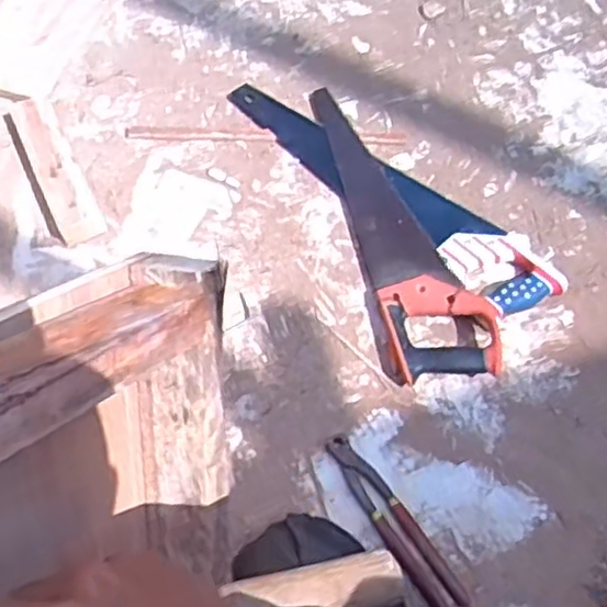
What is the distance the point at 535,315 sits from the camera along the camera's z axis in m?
0.920

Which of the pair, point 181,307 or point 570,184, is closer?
point 181,307

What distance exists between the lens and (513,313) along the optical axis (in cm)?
91.7

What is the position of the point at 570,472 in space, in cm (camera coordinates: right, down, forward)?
(30.3, 19.2, 82.9)

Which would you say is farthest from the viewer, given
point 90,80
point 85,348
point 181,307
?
point 90,80

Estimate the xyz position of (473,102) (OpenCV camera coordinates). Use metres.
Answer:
(0.258, -0.305, 1.085)

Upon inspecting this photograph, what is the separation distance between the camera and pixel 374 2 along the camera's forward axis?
1.196 m

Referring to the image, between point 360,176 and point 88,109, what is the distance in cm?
42.9

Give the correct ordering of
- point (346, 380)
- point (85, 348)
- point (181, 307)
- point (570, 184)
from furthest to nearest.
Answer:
1. point (570, 184)
2. point (346, 380)
3. point (181, 307)
4. point (85, 348)

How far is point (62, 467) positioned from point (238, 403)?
36.5 centimetres

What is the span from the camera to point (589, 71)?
110.4 cm

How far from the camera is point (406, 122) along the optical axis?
42.51 inches

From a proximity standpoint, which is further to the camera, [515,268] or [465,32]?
[465,32]

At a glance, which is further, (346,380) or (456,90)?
(456,90)

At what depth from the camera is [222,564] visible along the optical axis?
64.9 cm

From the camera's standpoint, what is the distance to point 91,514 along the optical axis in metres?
0.573

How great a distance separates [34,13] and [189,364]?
34.12 inches

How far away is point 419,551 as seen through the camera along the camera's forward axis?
2.615 ft

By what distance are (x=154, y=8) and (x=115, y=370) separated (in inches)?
36.30

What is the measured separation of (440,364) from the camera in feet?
2.937

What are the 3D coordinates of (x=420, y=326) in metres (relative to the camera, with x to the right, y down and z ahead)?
(0.149, 0.029, 0.926)

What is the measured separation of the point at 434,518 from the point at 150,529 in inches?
13.12

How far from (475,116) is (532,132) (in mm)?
87
